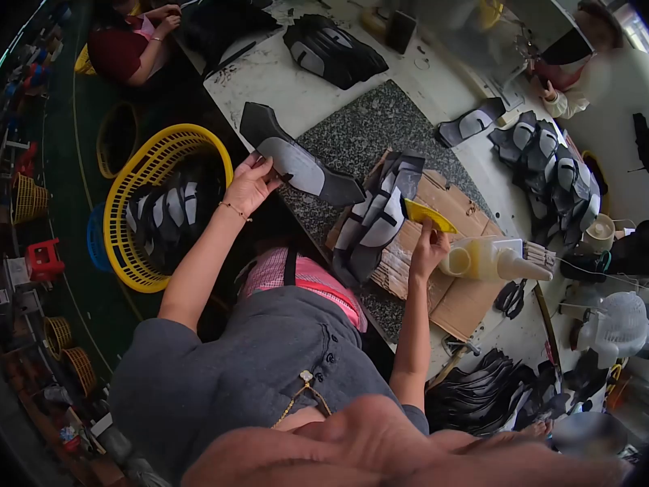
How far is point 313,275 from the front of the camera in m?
0.508

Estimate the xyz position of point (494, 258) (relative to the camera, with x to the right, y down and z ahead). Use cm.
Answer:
(37.2, 3.4, 45.4)

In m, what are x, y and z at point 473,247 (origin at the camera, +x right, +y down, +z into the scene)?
(0.352, 0.009, 0.513)

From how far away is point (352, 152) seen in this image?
0.565 m

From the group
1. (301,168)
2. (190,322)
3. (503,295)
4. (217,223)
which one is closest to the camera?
(190,322)

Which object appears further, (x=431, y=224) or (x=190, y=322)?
(x=431, y=224)

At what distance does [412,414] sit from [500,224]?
55.0 cm

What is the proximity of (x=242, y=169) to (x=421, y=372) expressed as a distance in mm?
480

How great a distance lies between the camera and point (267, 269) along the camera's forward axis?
530mm

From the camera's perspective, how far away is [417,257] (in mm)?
445

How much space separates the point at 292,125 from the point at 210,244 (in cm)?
36.7

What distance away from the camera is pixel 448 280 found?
1.889ft

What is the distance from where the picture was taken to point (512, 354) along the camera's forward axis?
570mm

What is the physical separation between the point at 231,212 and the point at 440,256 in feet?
1.243

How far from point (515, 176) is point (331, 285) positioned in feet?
1.961

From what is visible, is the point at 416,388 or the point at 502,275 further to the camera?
the point at 502,275

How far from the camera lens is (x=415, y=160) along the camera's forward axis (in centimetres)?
54.3

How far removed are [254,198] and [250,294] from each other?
0.180 meters

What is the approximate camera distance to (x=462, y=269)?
1.697 ft

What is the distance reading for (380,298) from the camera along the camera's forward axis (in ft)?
1.942

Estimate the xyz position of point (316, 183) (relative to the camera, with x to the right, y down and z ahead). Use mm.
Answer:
(-14, -109, 446)

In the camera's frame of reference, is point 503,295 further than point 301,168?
Yes

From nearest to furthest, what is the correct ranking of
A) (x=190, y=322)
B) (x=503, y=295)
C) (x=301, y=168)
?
(x=190, y=322), (x=301, y=168), (x=503, y=295)
